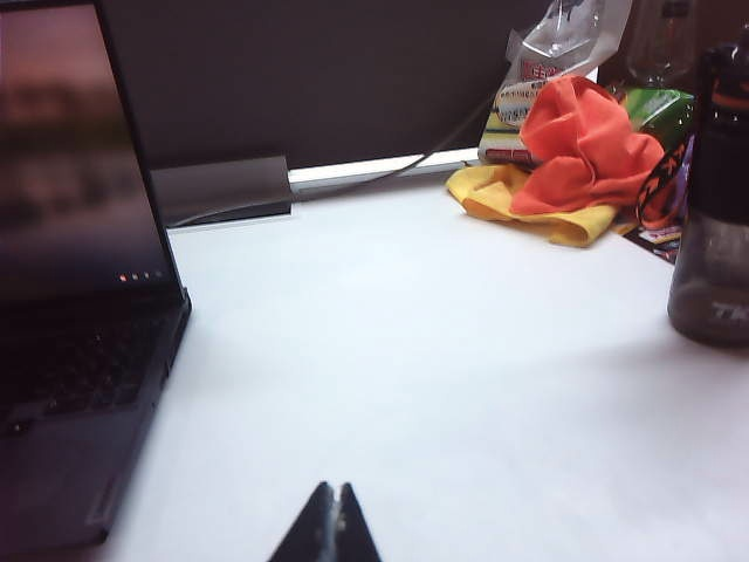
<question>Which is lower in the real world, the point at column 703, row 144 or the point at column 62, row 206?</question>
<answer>point at column 62, row 206</answer>
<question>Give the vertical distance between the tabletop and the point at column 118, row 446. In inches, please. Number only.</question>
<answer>0.8</answer>
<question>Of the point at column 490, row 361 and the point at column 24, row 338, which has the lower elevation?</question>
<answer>point at column 490, row 361</answer>
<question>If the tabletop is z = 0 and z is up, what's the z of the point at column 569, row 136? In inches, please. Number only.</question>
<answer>3.3</answer>
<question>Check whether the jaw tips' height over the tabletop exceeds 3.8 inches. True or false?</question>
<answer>True.</answer>
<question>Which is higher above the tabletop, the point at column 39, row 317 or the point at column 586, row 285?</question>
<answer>point at column 39, row 317</answer>
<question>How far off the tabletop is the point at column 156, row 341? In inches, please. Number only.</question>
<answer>0.8</answer>
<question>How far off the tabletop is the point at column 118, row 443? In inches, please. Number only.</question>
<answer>0.8</answer>
